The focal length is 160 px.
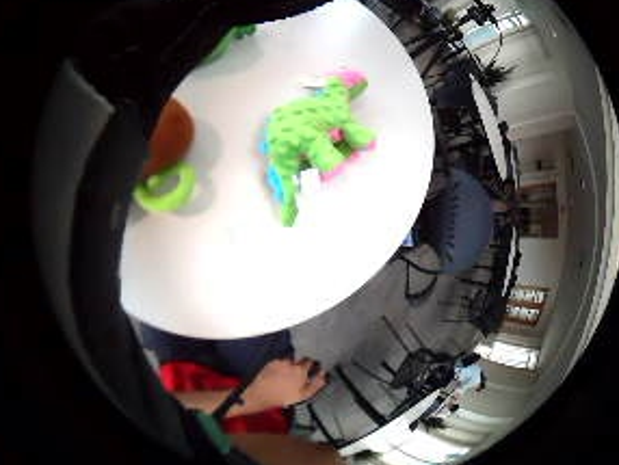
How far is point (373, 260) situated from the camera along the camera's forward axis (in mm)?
296

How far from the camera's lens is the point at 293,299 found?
0.812 feet

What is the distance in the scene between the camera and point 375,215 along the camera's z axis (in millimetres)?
295

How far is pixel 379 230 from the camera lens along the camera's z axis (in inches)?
11.78

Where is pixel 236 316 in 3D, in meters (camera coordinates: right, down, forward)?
(-0.111, 0.130, 0.224)

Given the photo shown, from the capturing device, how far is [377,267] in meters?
0.301

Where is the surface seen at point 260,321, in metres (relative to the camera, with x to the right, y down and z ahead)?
(-0.076, 0.139, 0.233)

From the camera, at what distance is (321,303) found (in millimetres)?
262

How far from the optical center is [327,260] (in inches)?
10.43

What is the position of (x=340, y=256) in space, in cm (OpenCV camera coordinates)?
(5.2, 4.1, 27.2)

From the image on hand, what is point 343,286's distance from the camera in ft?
0.902

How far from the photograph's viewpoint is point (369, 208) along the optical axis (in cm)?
28.9
